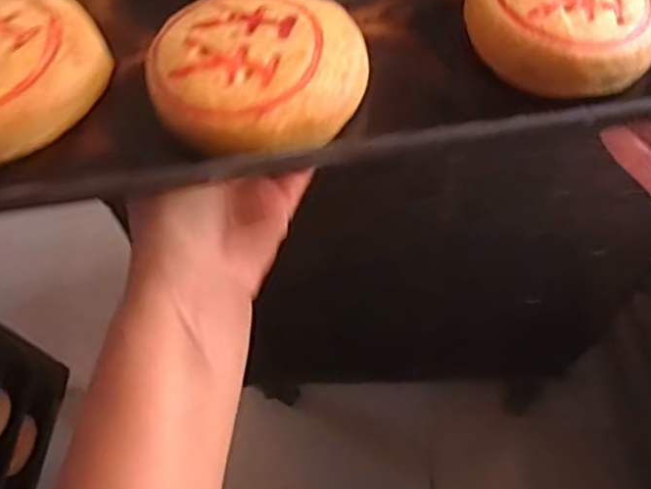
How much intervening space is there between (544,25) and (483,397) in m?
1.158

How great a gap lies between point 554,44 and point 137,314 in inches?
8.84

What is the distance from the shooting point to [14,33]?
318 millimetres

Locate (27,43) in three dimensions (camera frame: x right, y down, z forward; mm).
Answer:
(-136, -94, 316)

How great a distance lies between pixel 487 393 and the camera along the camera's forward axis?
1.369 metres

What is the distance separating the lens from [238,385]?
1.136ft

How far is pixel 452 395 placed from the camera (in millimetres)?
1375

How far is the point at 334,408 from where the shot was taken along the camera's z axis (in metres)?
1.370

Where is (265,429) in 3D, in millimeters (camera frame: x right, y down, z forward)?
(-102, 322, 1345)

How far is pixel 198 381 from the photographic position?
32.7 centimetres

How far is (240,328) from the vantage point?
341 millimetres

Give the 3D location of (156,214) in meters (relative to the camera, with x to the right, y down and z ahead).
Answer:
(-0.075, -0.016, 0.319)

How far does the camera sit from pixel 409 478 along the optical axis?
1387 mm

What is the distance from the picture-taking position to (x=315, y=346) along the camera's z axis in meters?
1.341

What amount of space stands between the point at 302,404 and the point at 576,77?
112.8cm
